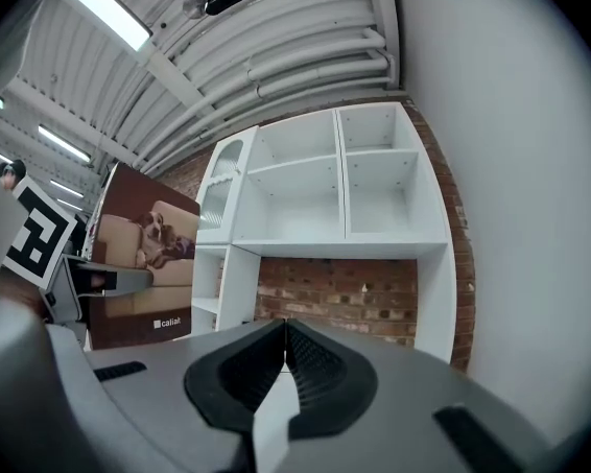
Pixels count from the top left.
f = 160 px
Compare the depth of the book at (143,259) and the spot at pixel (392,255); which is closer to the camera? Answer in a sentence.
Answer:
In the depth comparison of the book at (143,259) and the spot at pixel (392,255), the closer one is the book at (143,259).
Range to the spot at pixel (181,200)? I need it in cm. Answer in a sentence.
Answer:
From the viewpoint of this photo, the spot at pixel (181,200) is 21.6 centimeters away.
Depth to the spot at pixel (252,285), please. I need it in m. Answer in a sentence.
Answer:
Looking through the camera, the spot at pixel (252,285) is about 0.668 meters away.
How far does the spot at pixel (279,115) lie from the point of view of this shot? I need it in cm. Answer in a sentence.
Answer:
In this image, the depth of the spot at pixel (279,115) is roughly 127.8 centimeters.
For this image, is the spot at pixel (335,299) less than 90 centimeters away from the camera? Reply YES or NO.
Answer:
YES
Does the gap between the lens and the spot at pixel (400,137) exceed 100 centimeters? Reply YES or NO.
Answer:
NO
